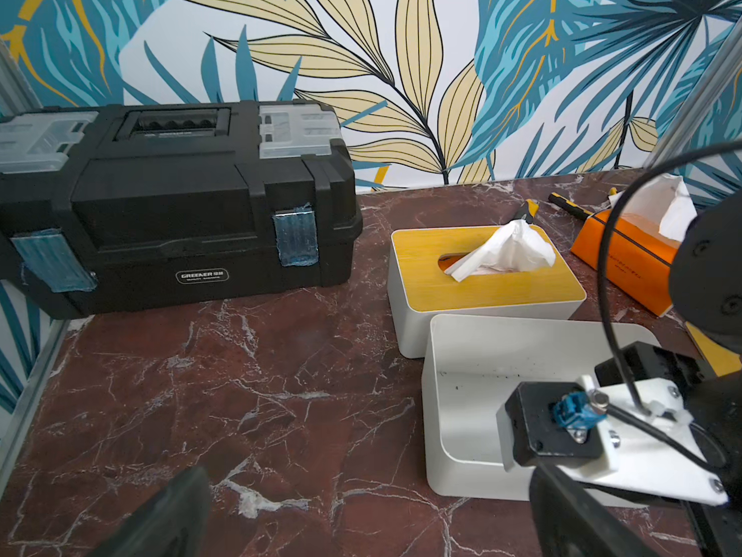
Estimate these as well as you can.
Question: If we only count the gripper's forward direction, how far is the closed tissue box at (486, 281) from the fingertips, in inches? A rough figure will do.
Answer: 11 in

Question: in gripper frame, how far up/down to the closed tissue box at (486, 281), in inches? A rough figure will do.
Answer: 3 in down

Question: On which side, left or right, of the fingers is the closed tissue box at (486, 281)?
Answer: right

